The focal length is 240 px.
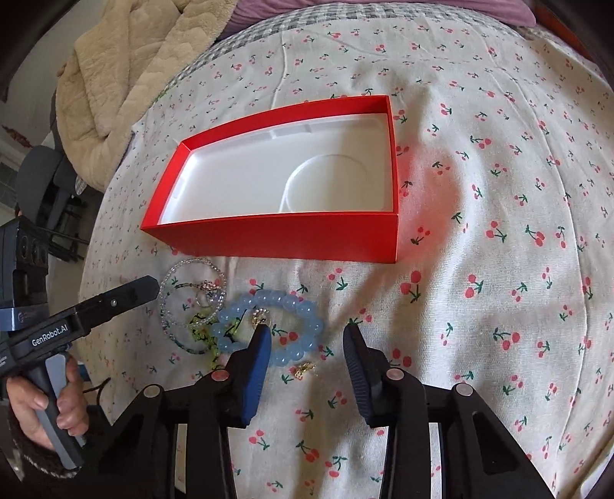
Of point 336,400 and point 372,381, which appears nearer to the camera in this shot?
point 372,381

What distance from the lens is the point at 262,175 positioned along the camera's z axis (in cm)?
14.6

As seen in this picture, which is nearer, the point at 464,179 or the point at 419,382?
the point at 419,382

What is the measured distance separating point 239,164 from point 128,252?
0.192 meters

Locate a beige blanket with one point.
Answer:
(127, 57)

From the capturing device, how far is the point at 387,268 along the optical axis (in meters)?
0.137

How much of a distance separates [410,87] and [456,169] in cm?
10.3

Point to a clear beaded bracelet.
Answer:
(168, 284)

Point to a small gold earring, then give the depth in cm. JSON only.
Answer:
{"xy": [302, 369], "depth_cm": 14.4}

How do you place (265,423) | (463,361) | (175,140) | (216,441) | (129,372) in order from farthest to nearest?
(175,140) → (129,372) → (265,423) → (463,361) → (216,441)

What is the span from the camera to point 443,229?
12.2 cm

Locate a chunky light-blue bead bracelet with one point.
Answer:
(291, 307)

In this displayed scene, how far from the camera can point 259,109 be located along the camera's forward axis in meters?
0.221

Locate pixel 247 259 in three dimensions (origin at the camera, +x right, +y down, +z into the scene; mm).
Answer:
(-45, -8, 173)

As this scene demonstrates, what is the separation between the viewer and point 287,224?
0.112m

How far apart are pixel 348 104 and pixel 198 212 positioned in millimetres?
129

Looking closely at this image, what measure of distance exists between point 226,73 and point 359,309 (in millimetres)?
385

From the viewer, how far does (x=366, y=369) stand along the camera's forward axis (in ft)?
0.264

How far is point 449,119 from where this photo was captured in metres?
0.139

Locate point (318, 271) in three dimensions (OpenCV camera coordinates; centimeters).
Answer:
(0.7, 0.1, 15.3)

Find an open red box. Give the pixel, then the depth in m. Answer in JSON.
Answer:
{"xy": [291, 236], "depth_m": 0.125}

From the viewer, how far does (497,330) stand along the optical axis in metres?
0.102
